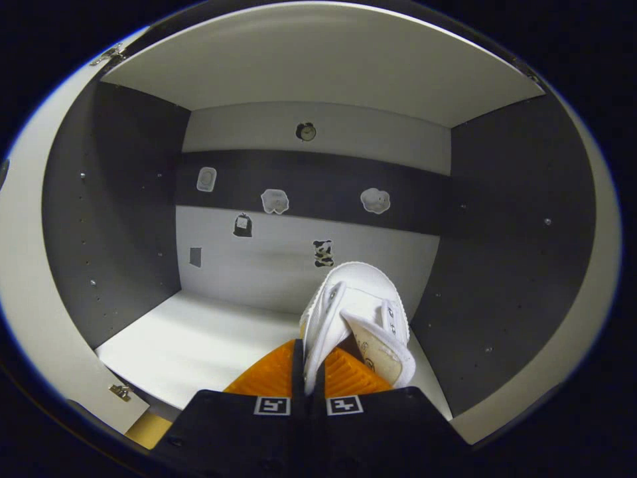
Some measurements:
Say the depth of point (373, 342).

Roughly 11.6 centimetres

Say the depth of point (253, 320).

Roughly 35.5 centimetres

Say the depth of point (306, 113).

Roughly 31.2 centimetres

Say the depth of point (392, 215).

Roughly 34.4 centimetres

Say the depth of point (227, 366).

Roughly 22.7 centimetres

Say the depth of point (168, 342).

Roughly 23.6 centimetres

